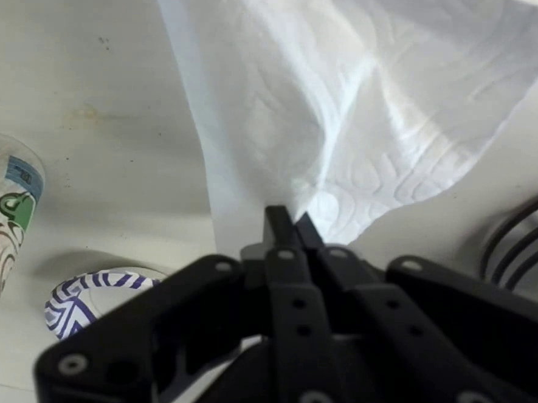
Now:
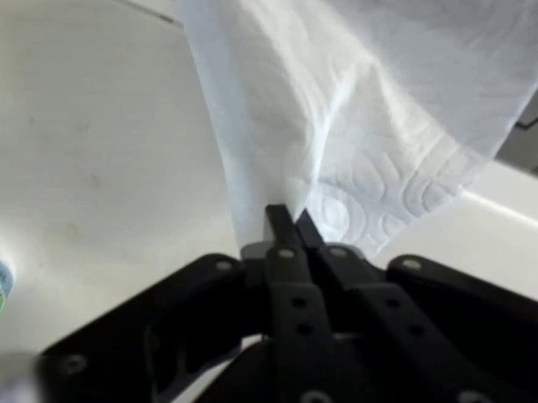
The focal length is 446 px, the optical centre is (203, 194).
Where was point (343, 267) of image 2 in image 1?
on the gripper
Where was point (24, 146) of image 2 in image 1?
[6, 11]
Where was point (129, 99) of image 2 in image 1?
out of view
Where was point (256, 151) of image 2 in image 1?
moved
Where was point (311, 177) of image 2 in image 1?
moved
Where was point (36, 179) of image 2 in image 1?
[33, 53]
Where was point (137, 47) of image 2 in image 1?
out of view
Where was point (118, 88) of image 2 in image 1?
out of view
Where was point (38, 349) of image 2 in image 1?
[89, 247]
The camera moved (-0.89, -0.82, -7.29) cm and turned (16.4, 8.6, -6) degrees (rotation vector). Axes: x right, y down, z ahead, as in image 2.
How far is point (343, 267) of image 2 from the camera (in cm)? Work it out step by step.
In image 1: it moves with the camera, so can't triangulate
Depth ≈ 12.2 cm
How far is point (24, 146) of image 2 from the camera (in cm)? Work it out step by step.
In image 1: (6, 11)
Lens distortion: small
Without the rotation = (6, 11) rotated by (-16.4, -8.6, 6) degrees = (-46, 117)
Disparity in x = -46 − 24 = -70 px
Pixels from centre = -46 − 203 = -249 px
Depth = (focal length × move right − pixels from centre × move ahead) / disparity = (446 × (-0.89) − (-249) × (-7.29)) / (-70) = (-396.94 − 1815.21) / (-70) = -2212.15 / (-70) = 31.6 cm
